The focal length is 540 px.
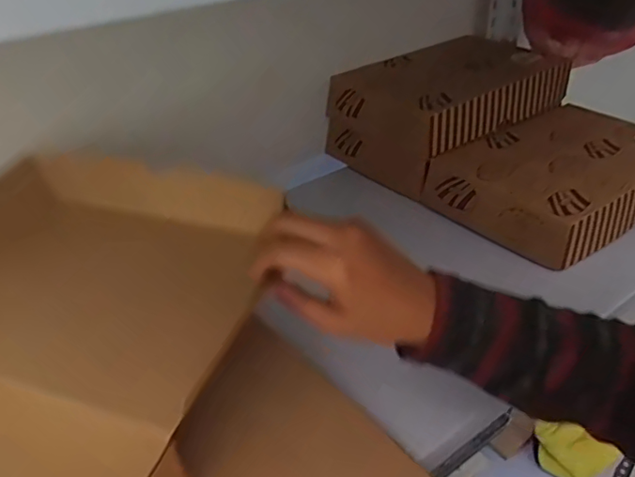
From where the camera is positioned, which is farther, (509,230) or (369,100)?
(369,100)

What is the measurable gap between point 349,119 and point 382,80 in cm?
8.1

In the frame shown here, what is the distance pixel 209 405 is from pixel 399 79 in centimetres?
53.0

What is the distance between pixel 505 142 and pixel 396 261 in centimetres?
38.9

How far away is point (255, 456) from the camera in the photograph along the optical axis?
0.393m

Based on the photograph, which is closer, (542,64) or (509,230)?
(509,230)

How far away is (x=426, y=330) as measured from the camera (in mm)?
344

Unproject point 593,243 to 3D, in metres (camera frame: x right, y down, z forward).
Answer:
(0.293, 0.005, 0.573)

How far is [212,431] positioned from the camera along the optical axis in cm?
39.6

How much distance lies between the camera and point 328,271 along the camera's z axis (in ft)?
1.078

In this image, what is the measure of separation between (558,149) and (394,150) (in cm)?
18.9

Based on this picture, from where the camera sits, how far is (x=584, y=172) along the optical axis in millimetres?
592

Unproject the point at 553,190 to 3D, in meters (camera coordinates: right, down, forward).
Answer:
(0.249, -0.051, 0.567)

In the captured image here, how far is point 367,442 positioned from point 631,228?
0.406 meters

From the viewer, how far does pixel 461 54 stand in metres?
0.751

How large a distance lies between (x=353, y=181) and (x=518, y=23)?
33.0cm

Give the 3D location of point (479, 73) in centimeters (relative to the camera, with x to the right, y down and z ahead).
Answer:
(22.7, -23.1, 75.3)

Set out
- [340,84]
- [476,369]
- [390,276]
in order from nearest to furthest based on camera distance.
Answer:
[390,276]
[476,369]
[340,84]

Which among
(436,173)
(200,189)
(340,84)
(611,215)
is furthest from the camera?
(340,84)

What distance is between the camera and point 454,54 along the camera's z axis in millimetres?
754

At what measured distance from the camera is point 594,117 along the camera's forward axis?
2.301ft

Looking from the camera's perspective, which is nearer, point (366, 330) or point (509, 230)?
point (366, 330)

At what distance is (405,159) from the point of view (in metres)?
0.648
